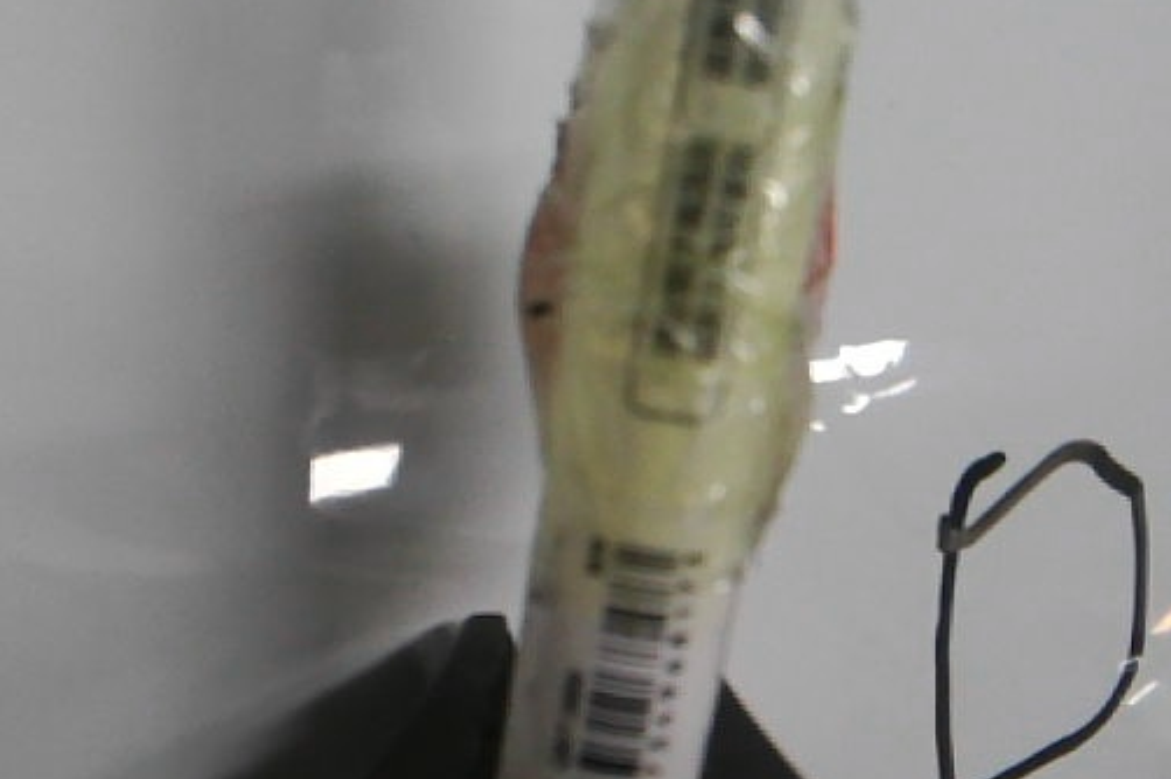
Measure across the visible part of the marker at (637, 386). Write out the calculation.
True size ≈ 1.9 cm
Endpoints: (531, 374), (809, 406)
Apparent size = √((809 − 531)² + (406 − 374)²) = 280 px
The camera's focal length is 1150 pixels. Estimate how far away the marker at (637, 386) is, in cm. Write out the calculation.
Depth = focal length × true size / apparent size = 1150 × 1.9 / 280 = 7.8 cm
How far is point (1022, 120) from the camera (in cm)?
16.0
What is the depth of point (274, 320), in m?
0.11
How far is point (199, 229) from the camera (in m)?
0.10
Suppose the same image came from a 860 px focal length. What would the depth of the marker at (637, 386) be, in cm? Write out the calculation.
Depth = focal length × true size / apparent size = 860 × 1.9 / 280 = 5.8 cm
